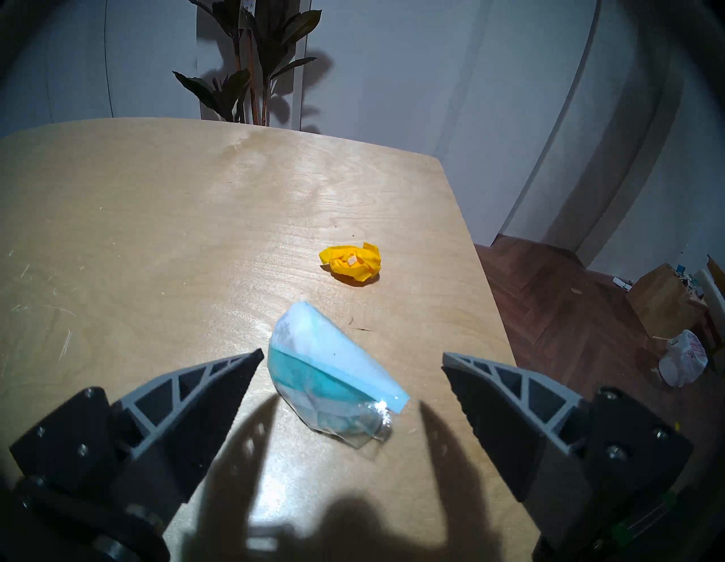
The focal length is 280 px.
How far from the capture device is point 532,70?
1043 millimetres

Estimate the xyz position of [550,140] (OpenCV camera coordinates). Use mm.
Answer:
(1125, -802, 1414)

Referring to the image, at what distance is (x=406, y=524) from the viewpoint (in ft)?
0.380

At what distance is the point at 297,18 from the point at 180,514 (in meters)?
1.466

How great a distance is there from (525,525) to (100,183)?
0.500m

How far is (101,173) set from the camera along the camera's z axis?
29.6cm

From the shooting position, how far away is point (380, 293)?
223mm

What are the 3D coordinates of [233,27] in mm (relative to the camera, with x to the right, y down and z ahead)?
(-483, -997, 893)

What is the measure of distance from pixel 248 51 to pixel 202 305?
1.308 m

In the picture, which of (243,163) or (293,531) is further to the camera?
(243,163)

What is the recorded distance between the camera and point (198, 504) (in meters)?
0.107

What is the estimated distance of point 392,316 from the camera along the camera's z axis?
20.7 cm

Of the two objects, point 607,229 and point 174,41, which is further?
point 607,229

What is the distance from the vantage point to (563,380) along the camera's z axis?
1.065 m

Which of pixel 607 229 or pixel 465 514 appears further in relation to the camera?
pixel 607 229

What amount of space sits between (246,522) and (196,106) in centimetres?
194.3

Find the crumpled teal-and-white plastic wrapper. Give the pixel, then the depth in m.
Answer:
(328, 373), 0.119 m

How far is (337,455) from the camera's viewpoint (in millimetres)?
136
